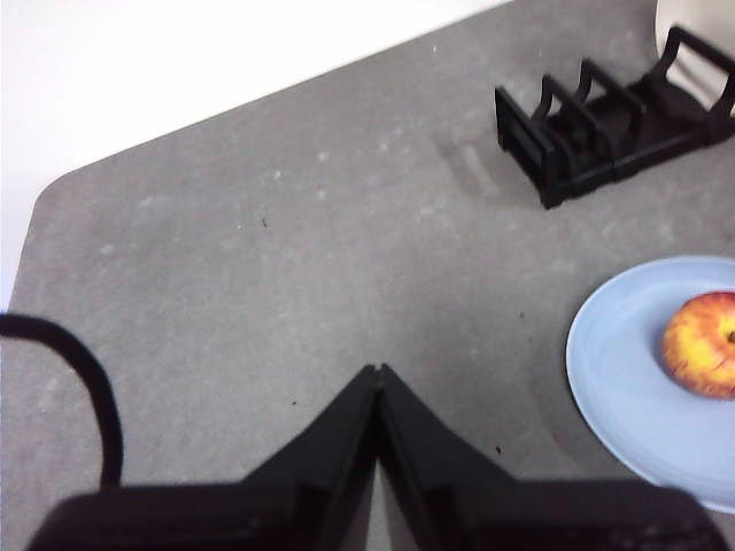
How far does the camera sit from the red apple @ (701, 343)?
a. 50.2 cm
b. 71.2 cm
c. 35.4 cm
c
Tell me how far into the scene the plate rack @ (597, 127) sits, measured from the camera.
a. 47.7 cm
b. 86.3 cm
a
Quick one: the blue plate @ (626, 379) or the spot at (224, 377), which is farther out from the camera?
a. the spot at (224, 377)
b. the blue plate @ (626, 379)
a
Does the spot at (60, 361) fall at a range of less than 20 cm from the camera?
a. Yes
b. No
b
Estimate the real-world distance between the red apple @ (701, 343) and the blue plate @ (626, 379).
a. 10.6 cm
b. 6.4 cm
b
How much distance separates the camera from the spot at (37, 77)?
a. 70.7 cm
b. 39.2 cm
a
